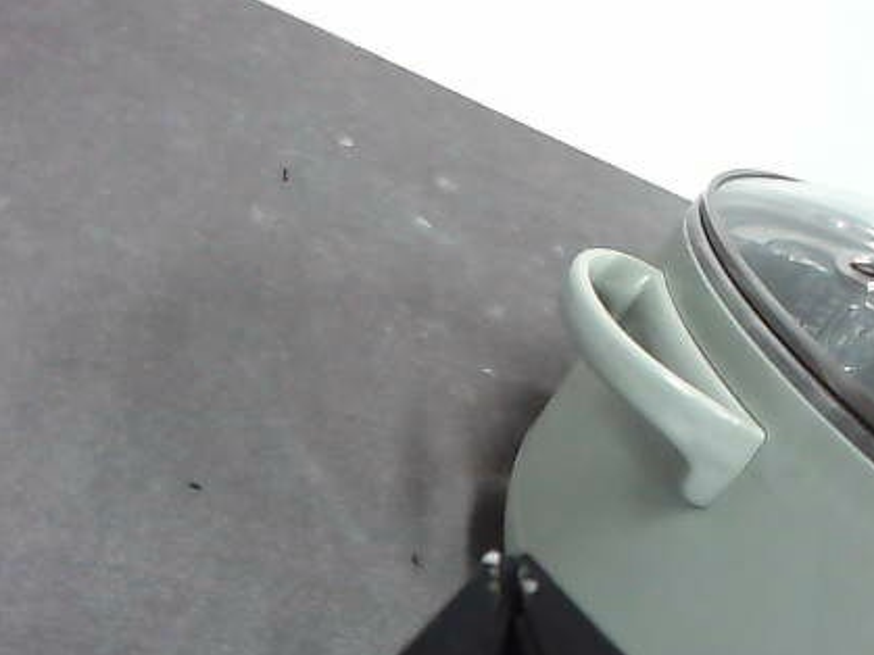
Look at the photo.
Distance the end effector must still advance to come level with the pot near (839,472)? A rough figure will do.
Approx. 7 cm
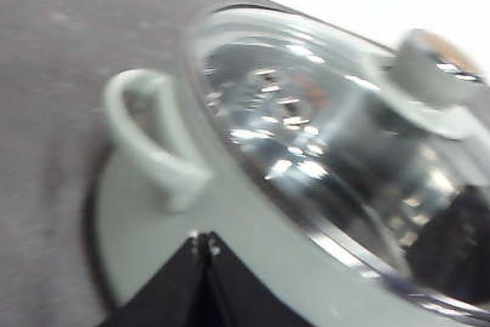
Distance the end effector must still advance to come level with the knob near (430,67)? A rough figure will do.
Approx. 15 cm
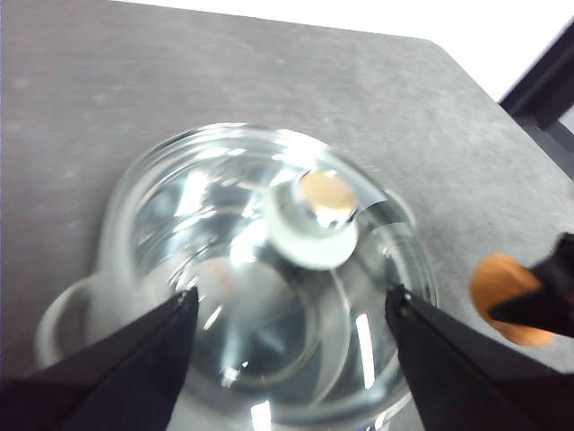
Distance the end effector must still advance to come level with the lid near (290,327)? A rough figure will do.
Approx. 22 cm
